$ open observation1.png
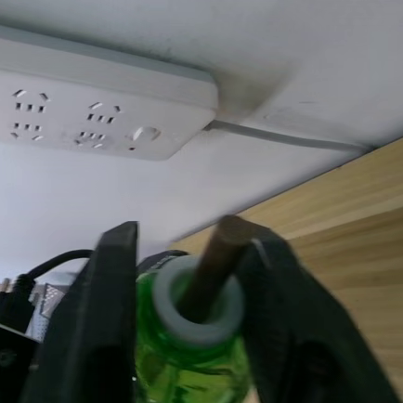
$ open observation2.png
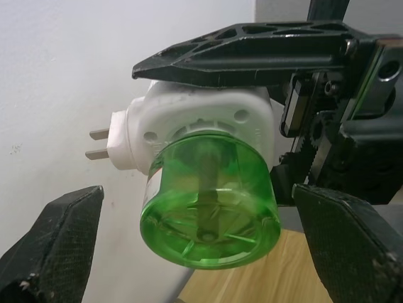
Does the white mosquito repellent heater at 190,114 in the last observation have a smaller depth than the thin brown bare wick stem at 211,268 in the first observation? no
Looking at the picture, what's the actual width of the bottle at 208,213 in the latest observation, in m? 0.043 meters
